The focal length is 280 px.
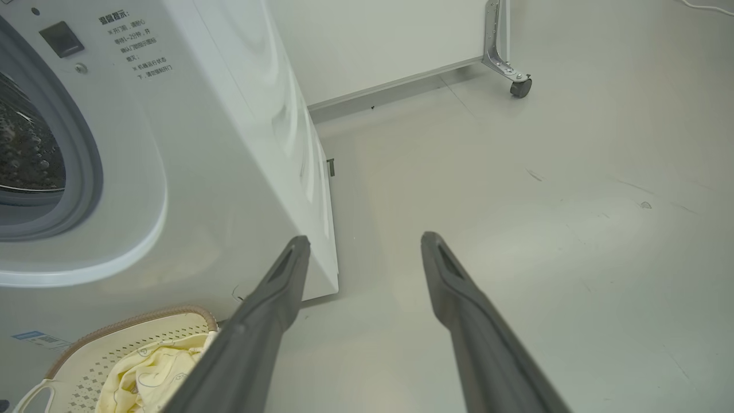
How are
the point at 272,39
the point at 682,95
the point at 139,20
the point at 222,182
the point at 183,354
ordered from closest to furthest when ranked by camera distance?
1. the point at 139,20
2. the point at 222,182
3. the point at 183,354
4. the point at 272,39
5. the point at 682,95

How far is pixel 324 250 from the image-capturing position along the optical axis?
1.443 feet

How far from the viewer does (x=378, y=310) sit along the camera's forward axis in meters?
0.47

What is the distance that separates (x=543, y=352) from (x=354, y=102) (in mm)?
862

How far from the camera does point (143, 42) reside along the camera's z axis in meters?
0.19

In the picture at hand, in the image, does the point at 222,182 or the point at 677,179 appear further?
the point at 677,179

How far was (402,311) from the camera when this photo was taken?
466 millimetres

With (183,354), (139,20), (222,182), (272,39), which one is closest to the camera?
(139,20)

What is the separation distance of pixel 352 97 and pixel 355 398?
774 mm

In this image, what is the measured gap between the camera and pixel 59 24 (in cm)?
18.5

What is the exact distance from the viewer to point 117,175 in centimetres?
28.0

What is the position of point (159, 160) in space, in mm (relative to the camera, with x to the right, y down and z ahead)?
(-187, -40, 257)

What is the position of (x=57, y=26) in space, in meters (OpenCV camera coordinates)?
(-0.214, -0.124, 0.185)

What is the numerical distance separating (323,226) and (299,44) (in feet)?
1.79

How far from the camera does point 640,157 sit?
577mm

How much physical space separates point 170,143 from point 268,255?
0.18 meters

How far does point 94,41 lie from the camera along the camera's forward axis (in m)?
0.19

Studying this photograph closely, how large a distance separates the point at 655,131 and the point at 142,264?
3.290 feet

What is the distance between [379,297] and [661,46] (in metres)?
1.18

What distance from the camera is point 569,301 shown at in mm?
424

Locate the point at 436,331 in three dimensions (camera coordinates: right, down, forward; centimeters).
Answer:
(10.9, 19.5, 43.2)

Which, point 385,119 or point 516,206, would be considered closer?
point 516,206

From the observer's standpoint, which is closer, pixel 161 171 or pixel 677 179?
pixel 161 171
